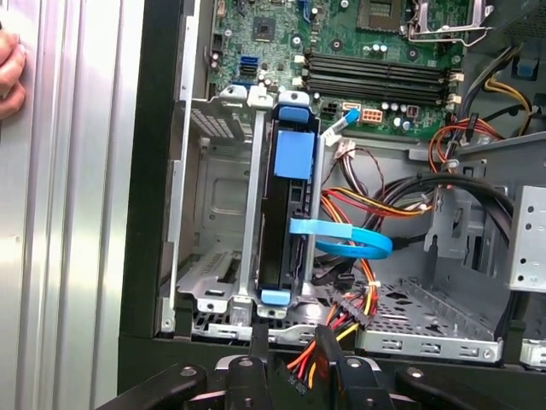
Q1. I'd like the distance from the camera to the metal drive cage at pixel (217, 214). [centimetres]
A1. 34.8 cm.

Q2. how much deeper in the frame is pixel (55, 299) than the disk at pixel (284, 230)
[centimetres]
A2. Pixel (55, 299) is farther by 15.7 cm.

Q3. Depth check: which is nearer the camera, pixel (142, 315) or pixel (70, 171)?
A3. The closer one is pixel (142, 315).

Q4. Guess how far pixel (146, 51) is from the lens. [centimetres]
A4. It's roughly 17.2 cm from the lens.

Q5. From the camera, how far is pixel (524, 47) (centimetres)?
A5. The depth is 31.8 cm.

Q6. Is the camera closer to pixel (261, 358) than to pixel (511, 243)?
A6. Yep

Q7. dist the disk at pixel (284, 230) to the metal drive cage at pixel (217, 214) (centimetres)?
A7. Roughly 16.2 cm in a straight line.

